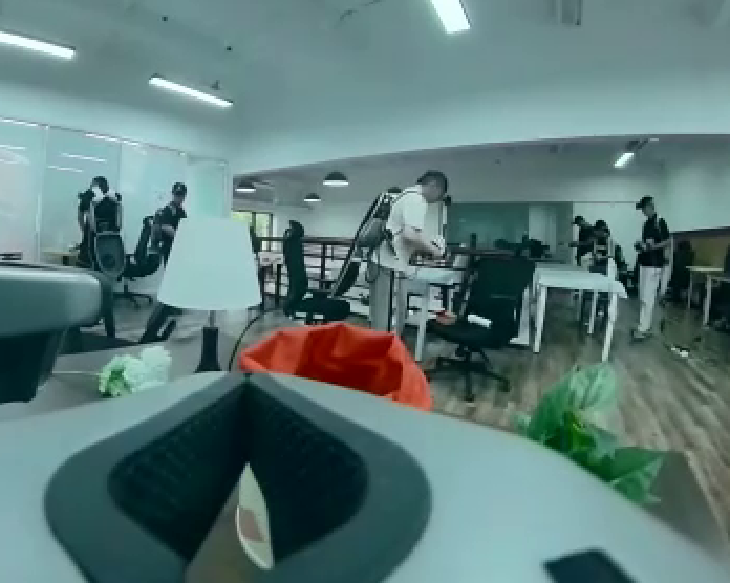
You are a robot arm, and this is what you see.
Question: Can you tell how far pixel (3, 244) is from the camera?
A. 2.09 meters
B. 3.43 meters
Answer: A

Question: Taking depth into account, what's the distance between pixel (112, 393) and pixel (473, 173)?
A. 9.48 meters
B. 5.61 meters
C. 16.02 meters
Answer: B

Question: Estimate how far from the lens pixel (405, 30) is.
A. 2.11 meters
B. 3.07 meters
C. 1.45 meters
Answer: B

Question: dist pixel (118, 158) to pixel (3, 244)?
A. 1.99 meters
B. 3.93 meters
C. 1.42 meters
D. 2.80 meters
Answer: A

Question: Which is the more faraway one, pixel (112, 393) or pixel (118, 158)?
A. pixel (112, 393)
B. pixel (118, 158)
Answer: B

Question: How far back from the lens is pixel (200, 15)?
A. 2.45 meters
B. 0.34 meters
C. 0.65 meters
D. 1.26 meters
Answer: A

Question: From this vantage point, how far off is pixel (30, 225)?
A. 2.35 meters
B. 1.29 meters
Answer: A

